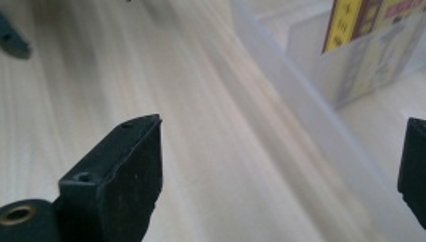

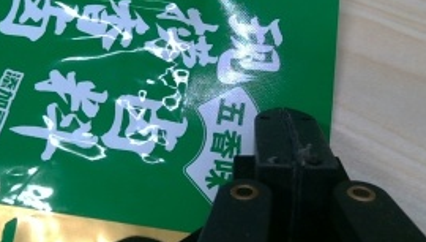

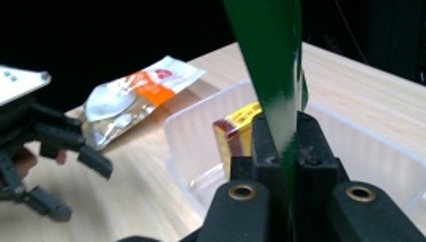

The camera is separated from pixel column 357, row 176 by 13 inches.
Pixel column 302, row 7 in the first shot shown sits 11 inches from the camera.
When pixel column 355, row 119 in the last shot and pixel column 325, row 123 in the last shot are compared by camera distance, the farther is pixel column 355, row 119 in the last shot.
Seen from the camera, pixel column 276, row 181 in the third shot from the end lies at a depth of 8 inches.
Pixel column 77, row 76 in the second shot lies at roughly 5 inches from the camera.
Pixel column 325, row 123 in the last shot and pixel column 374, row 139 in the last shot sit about 2 inches from each other.
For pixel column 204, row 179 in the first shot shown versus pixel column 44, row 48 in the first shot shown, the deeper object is pixel column 44, row 48 in the first shot shown.
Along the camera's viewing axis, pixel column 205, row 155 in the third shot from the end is 9 inches out.
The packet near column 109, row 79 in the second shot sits 5 inches from the camera.
